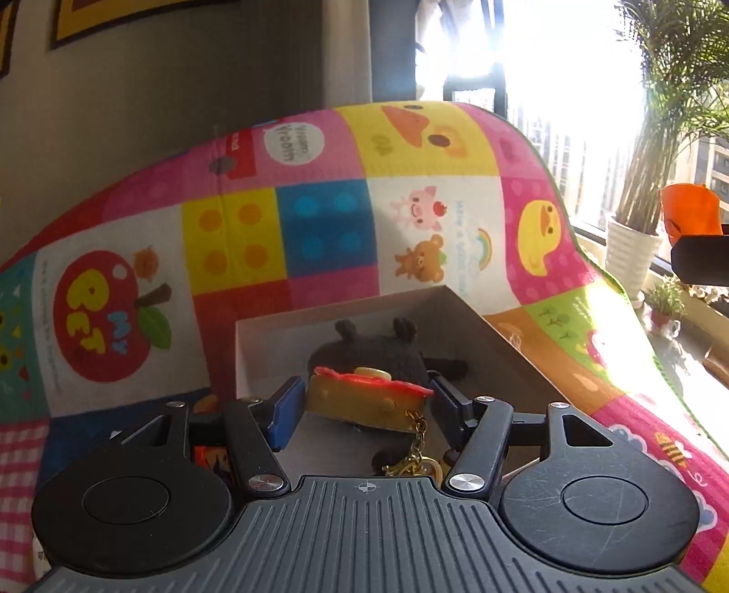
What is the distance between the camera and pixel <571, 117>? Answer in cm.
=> 170.2 cm, roughly.
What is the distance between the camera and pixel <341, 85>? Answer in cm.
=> 52.1 cm, roughly.
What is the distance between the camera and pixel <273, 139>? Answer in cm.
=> 35.0 cm, roughly.
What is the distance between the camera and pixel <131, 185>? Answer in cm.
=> 30.3 cm, roughly.
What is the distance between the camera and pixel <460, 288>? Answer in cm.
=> 42.4 cm, roughly.
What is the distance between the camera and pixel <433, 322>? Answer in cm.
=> 32.6 cm, roughly.
